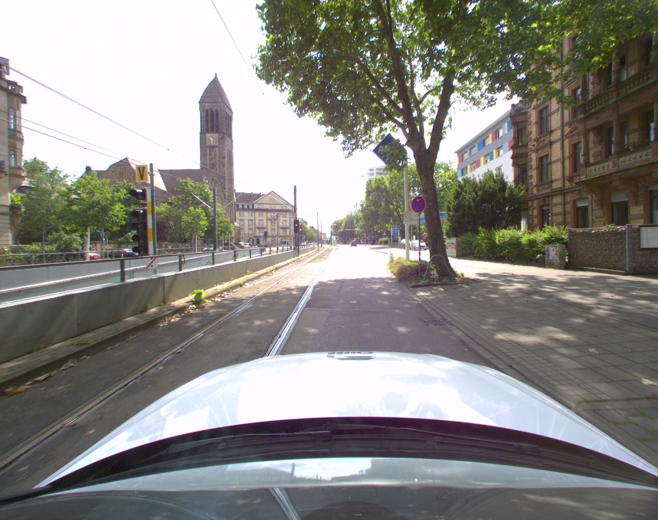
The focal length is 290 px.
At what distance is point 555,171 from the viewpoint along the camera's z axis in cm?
1894

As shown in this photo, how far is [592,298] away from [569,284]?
2232 millimetres

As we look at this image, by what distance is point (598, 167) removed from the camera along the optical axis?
14560 millimetres

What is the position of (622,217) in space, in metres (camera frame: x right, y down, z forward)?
(16.09, -2.27, 14.59)

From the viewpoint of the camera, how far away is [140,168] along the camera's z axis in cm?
688

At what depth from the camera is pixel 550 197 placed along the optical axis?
19.6 metres

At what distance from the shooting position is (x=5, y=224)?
28265 mm

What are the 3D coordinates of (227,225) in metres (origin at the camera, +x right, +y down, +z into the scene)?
(-19.27, -6.56, 55.66)

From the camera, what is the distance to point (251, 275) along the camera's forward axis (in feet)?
41.2

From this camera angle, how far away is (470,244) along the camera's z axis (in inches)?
784

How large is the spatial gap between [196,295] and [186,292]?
416 mm

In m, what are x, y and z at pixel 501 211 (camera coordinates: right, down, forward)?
(11.93, -3.32, 18.82)

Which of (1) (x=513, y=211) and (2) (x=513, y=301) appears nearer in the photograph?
(2) (x=513, y=301)

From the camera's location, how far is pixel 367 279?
37.7 ft

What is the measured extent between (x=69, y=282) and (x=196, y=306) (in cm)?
1060

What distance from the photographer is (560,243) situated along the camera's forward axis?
11.6 meters

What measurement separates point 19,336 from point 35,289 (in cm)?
1127

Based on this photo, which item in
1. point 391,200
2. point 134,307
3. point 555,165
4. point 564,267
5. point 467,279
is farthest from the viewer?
point 391,200

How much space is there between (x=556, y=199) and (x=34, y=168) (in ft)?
217

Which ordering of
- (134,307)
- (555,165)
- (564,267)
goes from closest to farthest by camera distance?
(134,307) < (564,267) < (555,165)

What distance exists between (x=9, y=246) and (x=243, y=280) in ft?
106

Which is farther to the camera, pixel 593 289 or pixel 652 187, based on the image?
pixel 652 187
